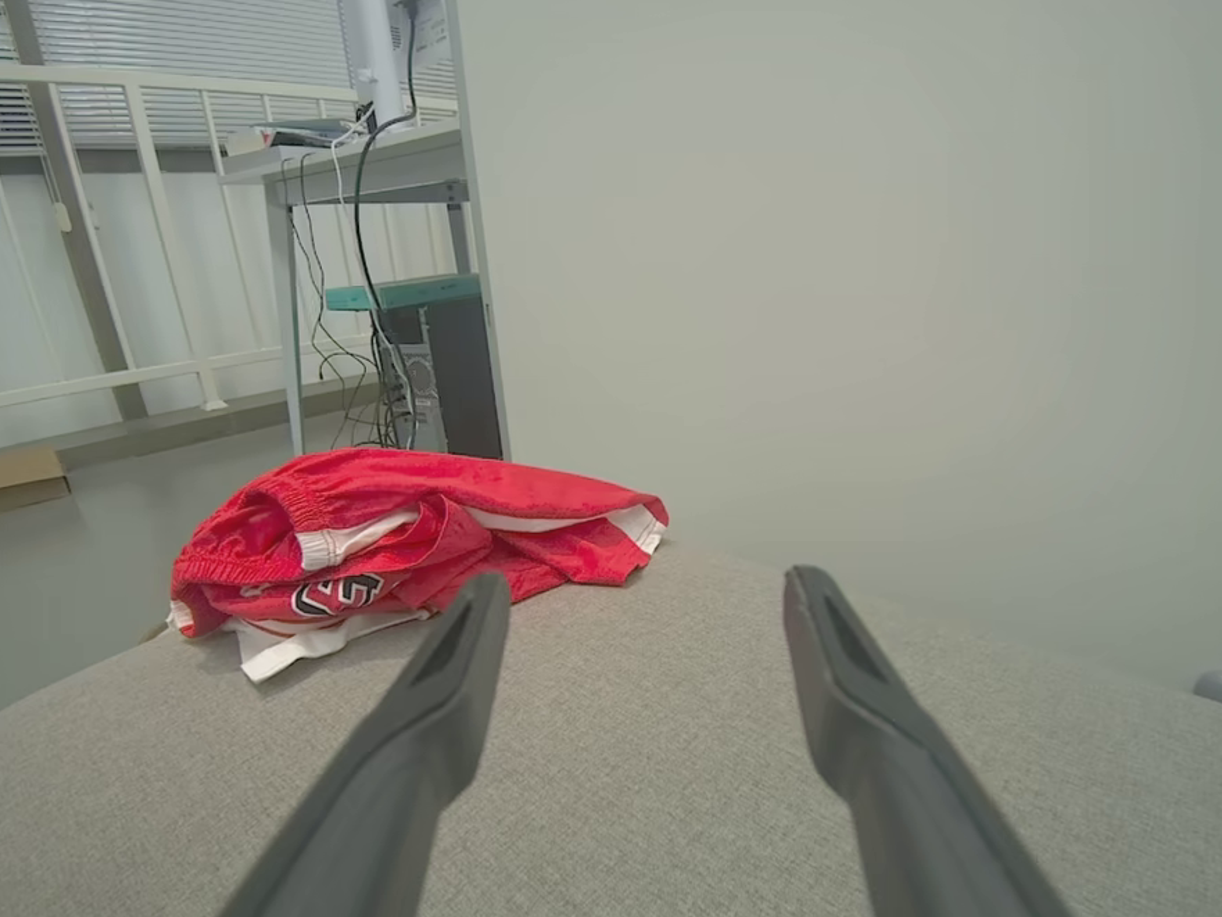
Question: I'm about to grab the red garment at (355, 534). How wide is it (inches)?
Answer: I'd estimate 3.8 inches.

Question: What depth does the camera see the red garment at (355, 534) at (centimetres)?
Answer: I'd say 37.4 centimetres.

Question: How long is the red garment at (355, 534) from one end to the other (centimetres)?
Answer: 31.3 centimetres.

